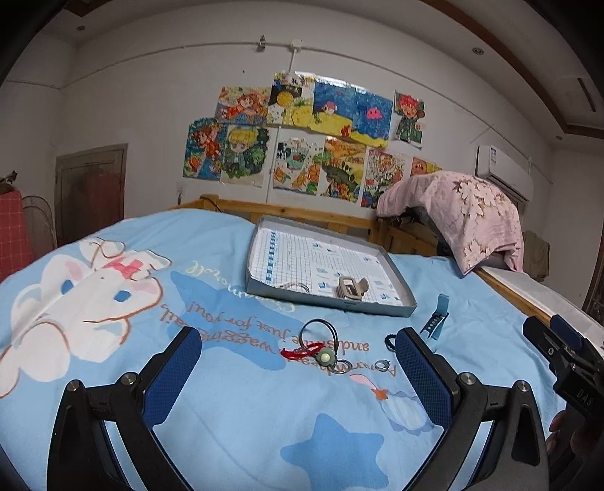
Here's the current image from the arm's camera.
Point (x=345, y=242) and point (x=320, y=202): which of them is farther from the lens? -> point (x=320, y=202)
How far does point (x=242, y=454) lie from the point of view of this shot? -> 13.5cm
checking depth order, point (x=463, y=308) or point (x=397, y=166) nearer the camera? -> point (x=463, y=308)
Estimate the camera's range to point (x=418, y=375). -> 8.0cm
Say the depth of point (x=191, y=179). -> 124.5cm
